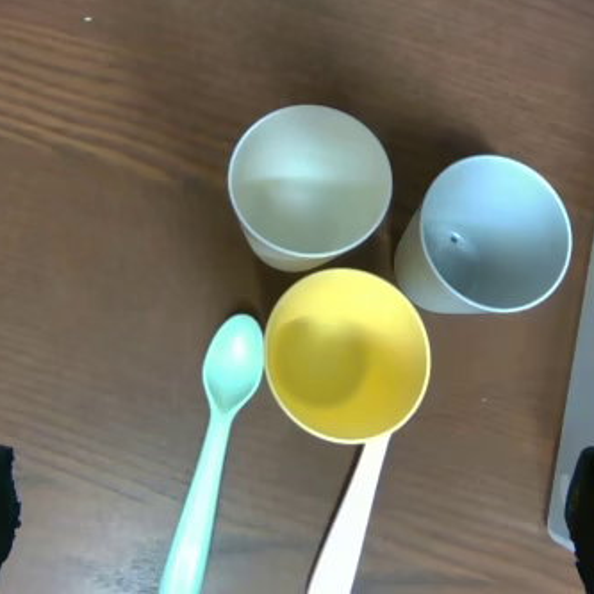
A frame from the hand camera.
Q1. Splitting the picture with one vertical line so the yellow cup seen at [345, 332] and the spoon seen at [234, 359] land on different sides, which side gets the yellow cup seen at [345, 332]: right or left?
A1. Right

Q2. Sweeping your gaze from the left side of the picture, which of the spoon seen at [234, 359] or the yellow cup seen at [345, 332] would you notice later?
A2. The yellow cup

